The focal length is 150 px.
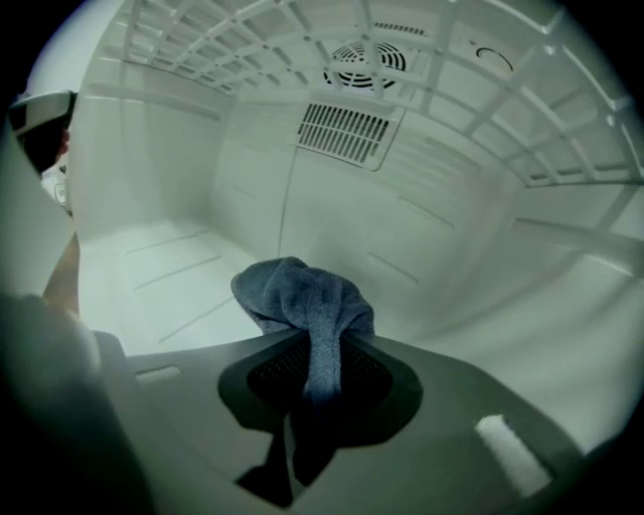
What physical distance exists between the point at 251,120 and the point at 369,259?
23.2cm

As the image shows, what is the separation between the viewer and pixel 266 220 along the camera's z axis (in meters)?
0.185

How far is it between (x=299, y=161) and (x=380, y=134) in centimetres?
8.7

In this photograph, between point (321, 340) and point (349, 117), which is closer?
point (321, 340)

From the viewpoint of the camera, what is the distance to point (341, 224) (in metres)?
0.155

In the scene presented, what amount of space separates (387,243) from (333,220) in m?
0.060

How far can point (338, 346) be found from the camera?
93mm

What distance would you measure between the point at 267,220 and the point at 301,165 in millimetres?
80

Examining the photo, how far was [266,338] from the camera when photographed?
0.268 feet

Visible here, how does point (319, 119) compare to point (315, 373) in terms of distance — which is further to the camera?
point (319, 119)

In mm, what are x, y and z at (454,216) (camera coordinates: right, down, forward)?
(115, -33, 110)

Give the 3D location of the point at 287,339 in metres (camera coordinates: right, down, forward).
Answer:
(-0.023, 0.052, 0.083)

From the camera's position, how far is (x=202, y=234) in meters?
0.185

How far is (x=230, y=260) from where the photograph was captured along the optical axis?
0.586 ft

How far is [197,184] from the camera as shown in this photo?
0.180m

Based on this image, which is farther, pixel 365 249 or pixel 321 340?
pixel 365 249

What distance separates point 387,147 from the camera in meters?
0.116

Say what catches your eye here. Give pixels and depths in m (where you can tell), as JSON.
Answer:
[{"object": "cloth", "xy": [303, 297], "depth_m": 0.104}, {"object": "fridge floor", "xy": [152, 273]}]
